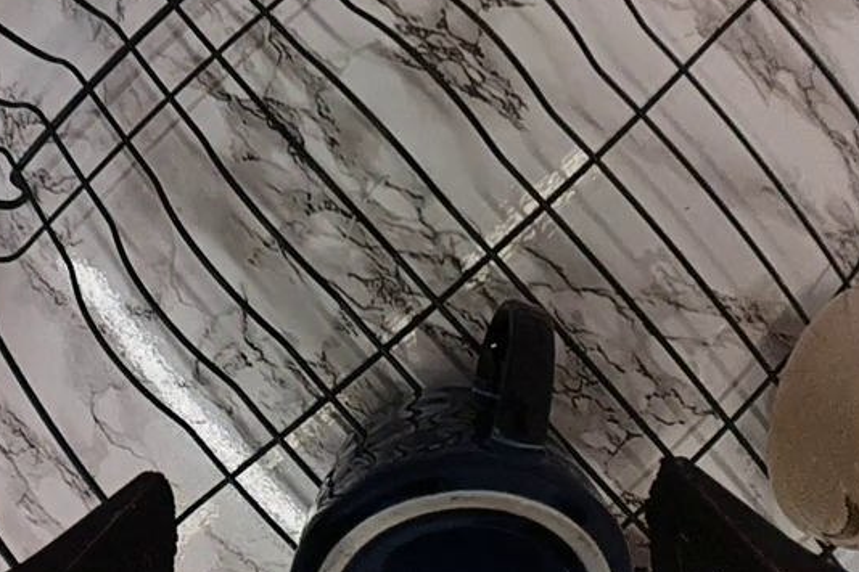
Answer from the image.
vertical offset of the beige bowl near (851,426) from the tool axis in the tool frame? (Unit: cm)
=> 3.4 cm down.
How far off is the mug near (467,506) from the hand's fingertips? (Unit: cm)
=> Approx. 1.7 cm.
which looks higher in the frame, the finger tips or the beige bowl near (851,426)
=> The beige bowl near (851,426).
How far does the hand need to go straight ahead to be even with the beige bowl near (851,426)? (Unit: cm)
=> Approx. 3.2 cm.
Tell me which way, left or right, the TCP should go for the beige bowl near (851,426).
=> Right.
